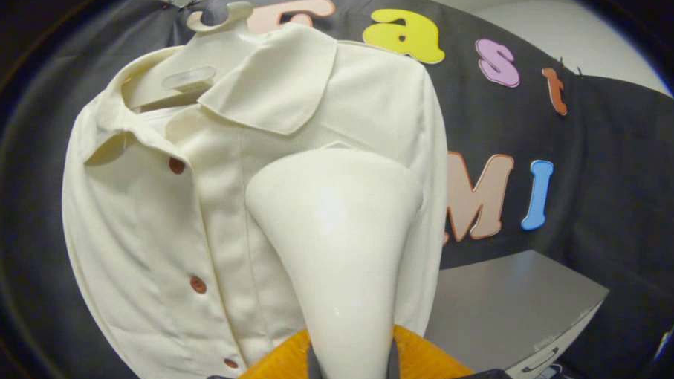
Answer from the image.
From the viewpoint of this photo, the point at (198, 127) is 14.3 cm away.
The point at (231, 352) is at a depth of 15.3 cm.
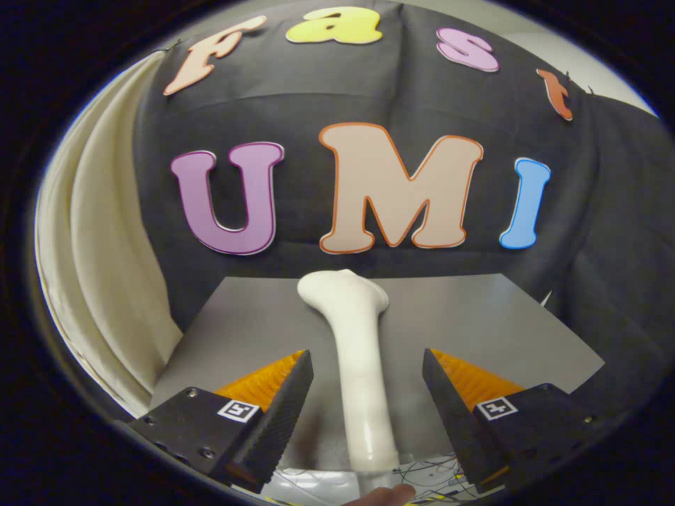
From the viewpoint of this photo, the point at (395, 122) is 39.9 cm away.
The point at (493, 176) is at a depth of 43.6 cm.
